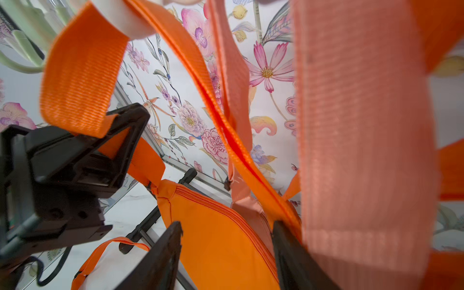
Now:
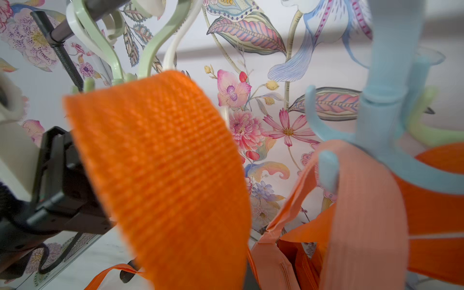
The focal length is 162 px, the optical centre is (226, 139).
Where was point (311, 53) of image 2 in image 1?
out of view
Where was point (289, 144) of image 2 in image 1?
[271, 90]
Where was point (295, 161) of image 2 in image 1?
[280, 110]
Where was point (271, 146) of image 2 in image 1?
[252, 97]
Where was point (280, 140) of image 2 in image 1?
[260, 86]
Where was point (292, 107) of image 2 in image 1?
[266, 37]
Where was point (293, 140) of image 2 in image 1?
[274, 82]
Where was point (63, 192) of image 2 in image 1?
moved
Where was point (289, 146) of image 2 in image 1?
[271, 91]
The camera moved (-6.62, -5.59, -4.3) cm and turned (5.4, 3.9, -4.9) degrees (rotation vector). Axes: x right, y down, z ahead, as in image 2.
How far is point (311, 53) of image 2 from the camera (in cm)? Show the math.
Same point in image 1: out of view, so can't triangulate
Depth by eye: about 23.7 cm
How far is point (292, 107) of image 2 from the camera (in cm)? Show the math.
Same point in image 1: (266, 37)
Lens distortion: small, but non-square pixels can throw off triangulation
Depth by eye: about 29.1 cm
